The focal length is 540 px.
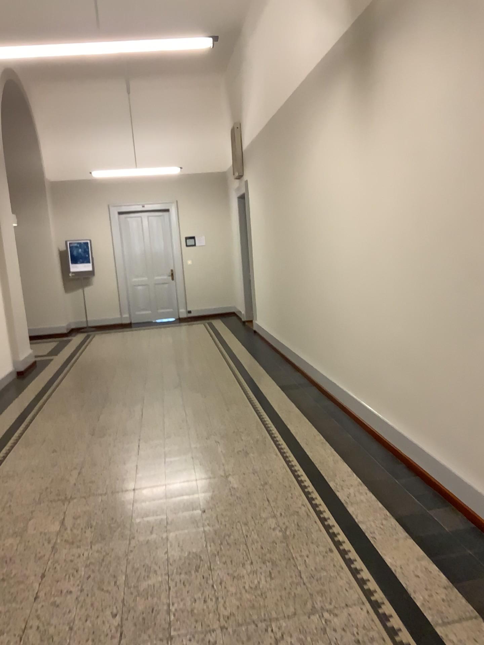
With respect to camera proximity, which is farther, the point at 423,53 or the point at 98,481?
the point at 98,481

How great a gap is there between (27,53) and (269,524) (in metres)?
3.19

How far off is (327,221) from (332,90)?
1.08 m

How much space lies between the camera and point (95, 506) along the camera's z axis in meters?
3.27

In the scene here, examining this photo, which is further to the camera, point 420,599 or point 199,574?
point 199,574

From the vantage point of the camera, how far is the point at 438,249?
115 inches

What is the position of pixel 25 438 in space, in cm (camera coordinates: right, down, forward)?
(-182, 104, 455)

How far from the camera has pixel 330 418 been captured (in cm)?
460

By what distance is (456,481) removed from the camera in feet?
9.61

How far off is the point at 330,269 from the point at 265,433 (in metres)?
1.58

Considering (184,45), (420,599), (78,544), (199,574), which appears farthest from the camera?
(184,45)

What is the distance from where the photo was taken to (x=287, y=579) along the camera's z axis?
7.99 ft

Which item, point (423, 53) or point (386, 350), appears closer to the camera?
point (423, 53)

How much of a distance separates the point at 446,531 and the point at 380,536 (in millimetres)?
326

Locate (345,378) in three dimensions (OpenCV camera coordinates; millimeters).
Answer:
(910, 545, 4699)

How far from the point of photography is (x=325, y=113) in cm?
457

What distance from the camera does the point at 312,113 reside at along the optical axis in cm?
490

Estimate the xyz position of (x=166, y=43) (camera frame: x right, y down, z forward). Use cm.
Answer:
(-49, -179, 355)

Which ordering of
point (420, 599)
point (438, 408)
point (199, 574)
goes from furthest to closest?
point (438, 408)
point (199, 574)
point (420, 599)

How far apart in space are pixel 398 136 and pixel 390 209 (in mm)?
455

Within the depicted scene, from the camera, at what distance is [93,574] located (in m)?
2.58

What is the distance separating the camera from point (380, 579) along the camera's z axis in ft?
7.81

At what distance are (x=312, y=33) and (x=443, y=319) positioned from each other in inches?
117
